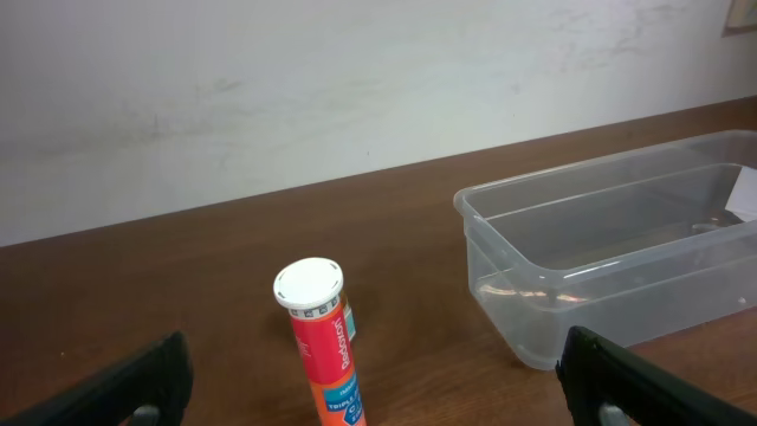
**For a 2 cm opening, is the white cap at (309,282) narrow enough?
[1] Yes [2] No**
2

